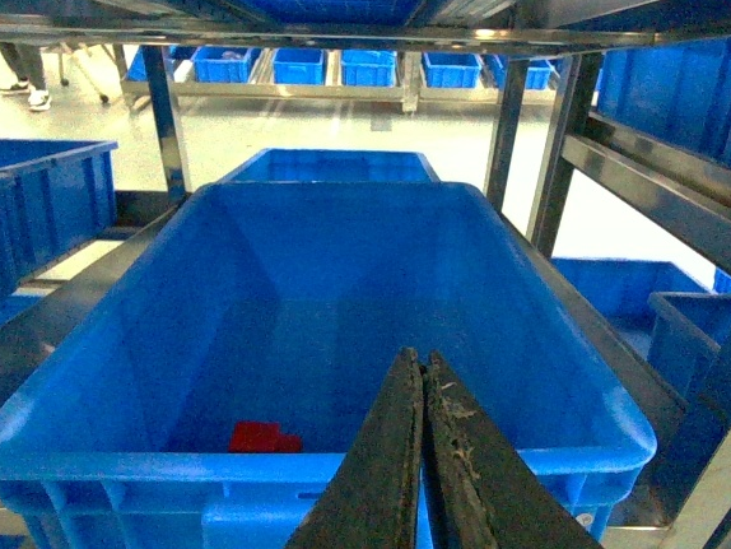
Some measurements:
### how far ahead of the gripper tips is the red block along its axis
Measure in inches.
7.5 in

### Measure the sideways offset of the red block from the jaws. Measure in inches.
Left: 3.5 in

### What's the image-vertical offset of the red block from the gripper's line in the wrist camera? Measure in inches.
Down: 9.7 in

